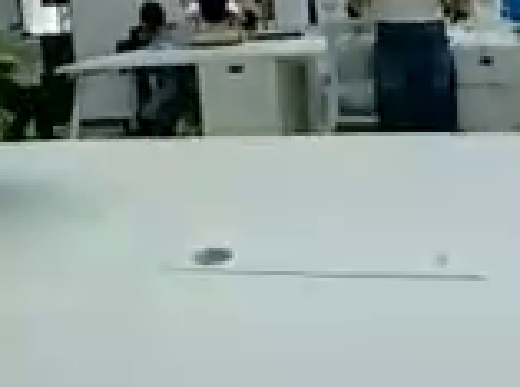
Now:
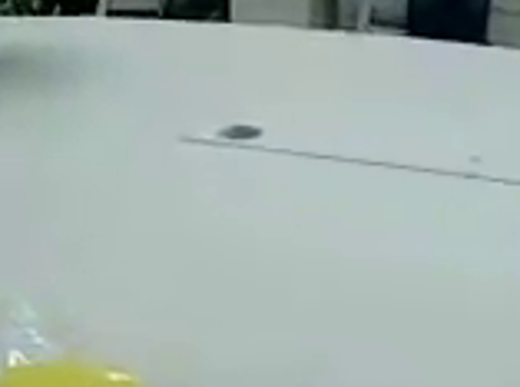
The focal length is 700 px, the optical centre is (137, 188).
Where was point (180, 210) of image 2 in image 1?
[156, 340]
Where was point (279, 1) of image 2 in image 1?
[248, 101]
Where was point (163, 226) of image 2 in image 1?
[141, 358]
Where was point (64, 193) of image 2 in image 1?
[45, 330]
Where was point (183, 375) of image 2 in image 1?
out of view
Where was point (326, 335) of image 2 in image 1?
out of view
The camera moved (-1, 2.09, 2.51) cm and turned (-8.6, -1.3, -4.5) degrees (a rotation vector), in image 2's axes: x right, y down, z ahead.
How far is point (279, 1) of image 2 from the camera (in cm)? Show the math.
In image 1: (248, 101)
Lens distortion: too large to triangulate
Estimated depth ≈ 319.6 cm
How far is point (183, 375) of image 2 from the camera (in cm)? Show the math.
In image 1: out of view, so can't triangulate
Estimated depth ≈ 31.3 cm
